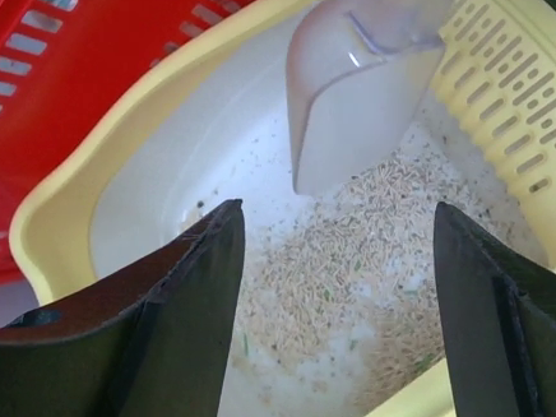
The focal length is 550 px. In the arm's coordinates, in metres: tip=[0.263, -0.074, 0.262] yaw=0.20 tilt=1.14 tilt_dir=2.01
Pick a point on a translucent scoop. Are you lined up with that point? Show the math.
Translucent scoop: pixel (365, 51)
Going straight down, the gripper lands at: (506, 240)
Error right in the image: about 0.000 m
Error up in the image: about 0.053 m
Image right, in the arm's axes = (cos(yaw), sin(yaw)) = (cos(0.20), sin(0.20)) = (0.980, 0.199)
Image up, in the arm's axes = (-sin(yaw), cos(yaw)) = (-0.199, 0.980)
Move = error right * image right + error up * image up = 0.000 * (0.980, 0.199) + 0.053 * (-0.199, 0.980) = (-0.011, 0.052) m
New position = tip + move = (0.263, -0.074) + (-0.011, 0.052) = (0.252, -0.022) m
Length of the move = sqrt((-0.011)^2 + 0.052^2) = 0.053 m
Lined up (within 0.02 m)? 0.053 >= 0.02, so no
